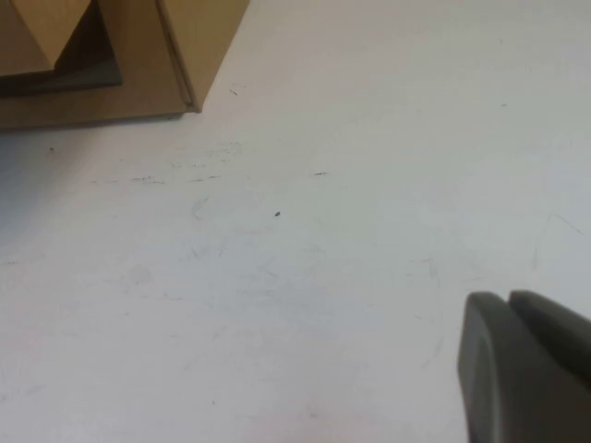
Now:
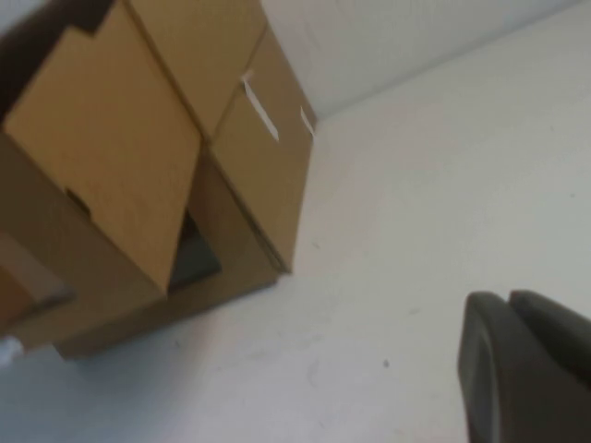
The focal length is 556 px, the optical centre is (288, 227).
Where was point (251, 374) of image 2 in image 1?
[131, 198]
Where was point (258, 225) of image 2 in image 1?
[177, 44]
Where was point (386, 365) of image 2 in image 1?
[277, 220]
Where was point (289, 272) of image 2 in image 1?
[198, 110]
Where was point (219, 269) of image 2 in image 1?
[120, 82]
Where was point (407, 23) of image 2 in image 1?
out of view
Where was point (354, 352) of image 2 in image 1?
[247, 201]
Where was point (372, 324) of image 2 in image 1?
[273, 180]
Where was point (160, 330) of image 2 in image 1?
[35, 132]
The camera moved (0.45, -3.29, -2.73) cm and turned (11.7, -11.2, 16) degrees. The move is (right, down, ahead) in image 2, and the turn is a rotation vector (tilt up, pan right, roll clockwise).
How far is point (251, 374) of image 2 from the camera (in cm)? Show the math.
Match in image 1: (131, 198)
Lens distortion: small
With the camera's turn undone = (131, 198) rotated by (-11.7, 11.2, -16) degrees = (255, 339)
Disparity in y = 339 − 374 = -35 px
Pixels from centre = 339 − 227 = 112 px
Depth = (focal length × move down − pixels from centre × move ahead) ÷ disparity = (556 × (-3.29) − 112 × (-2.73)) ÷ (-35) = (-1829.24 − (-305.76)) ÷ (-35) = -1523.48 ÷ (-35) = 43.5 cm
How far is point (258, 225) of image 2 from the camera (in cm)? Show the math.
Match in image 1: (177, 44)
Lens distortion: small
With the camera's turn undone = (177, 44) rotated by (-11.7, 11.2, -16) degrees = (261, 186)
Disparity in y = 186 − 225 = -39 px
Pixels from centre = 186 − 227 = -41 px
Depth = (focal length × move down − pixels from centre × move ahead) ÷ disparity = (556 × (-3.29) − (-41) × (-2.73)) ÷ (-39) = (-1829.24 − 111.93) ÷ (-39) = -1941.17 ÷ (-39) = 49.8 cm
